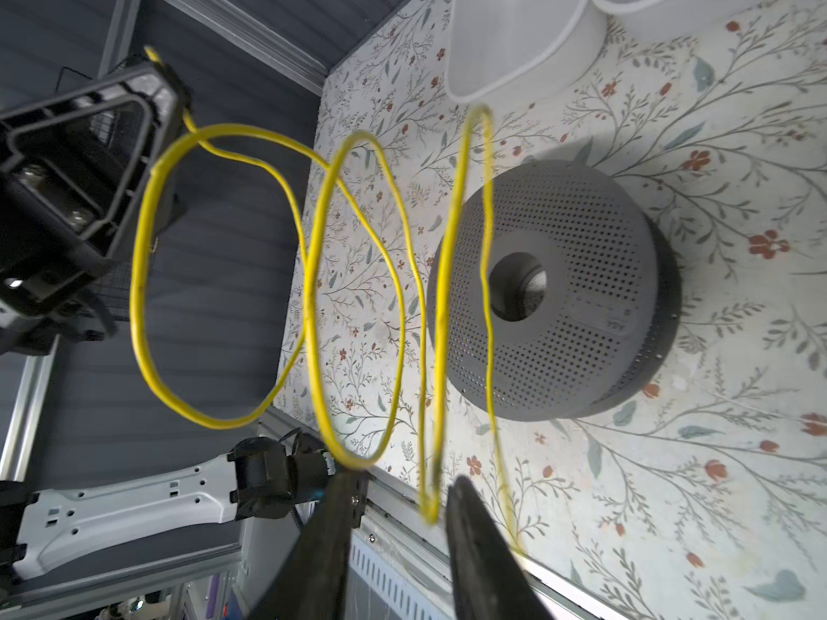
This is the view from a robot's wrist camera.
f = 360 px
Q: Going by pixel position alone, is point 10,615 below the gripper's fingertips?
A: Yes.
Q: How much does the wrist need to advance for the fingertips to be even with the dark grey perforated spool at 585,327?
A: 14.9 cm along the approach axis.
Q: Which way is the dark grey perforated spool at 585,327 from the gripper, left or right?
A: Going by the photo, right.
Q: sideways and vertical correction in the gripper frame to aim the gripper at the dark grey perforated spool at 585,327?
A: It's 13.0 cm to the right and 4.5 cm down.
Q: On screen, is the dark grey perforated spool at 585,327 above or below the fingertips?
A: In the image, the dark grey perforated spool at 585,327 is above the fingertips.
